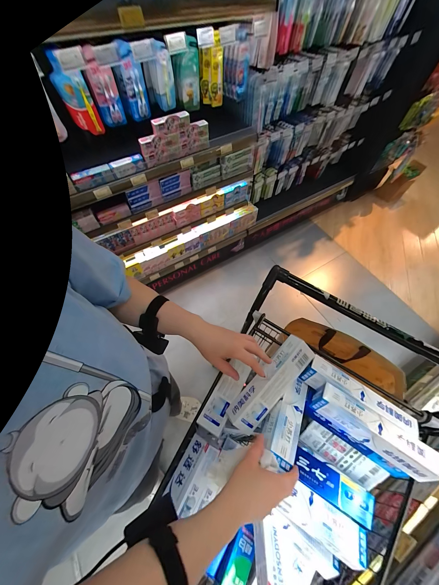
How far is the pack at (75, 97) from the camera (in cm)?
80.1
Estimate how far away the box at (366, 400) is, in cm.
45.4
